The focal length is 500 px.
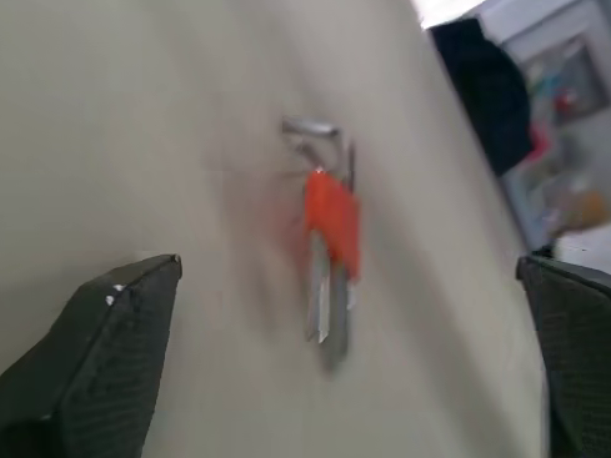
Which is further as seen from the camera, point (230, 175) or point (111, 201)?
point (230, 175)

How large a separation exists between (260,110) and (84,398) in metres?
0.117

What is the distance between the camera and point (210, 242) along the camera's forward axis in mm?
118

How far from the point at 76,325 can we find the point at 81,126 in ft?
0.158

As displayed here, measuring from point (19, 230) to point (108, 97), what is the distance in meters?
0.039

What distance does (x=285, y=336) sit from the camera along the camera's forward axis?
0.128 metres

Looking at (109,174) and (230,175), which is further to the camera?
(230,175)

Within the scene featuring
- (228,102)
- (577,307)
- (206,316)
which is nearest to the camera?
(577,307)

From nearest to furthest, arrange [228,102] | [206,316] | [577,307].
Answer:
[577,307], [206,316], [228,102]

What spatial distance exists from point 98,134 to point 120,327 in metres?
0.048

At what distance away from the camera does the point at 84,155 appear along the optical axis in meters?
0.096

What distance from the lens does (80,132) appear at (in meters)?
0.097

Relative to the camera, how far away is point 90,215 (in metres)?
0.093

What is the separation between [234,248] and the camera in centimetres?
12.5

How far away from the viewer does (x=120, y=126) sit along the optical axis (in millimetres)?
107

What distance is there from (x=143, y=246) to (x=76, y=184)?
0.018 metres

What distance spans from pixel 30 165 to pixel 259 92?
0.297ft

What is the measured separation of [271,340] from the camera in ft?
0.404

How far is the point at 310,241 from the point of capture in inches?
5.54

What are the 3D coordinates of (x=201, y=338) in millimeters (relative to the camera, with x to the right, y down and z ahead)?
(-22, 23, 104)

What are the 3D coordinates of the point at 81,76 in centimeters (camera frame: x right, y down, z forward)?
(-4.7, -3.2, 10.2)

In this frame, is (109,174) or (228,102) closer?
(109,174)

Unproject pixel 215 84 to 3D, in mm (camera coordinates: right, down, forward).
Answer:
(-26, -42, 143)
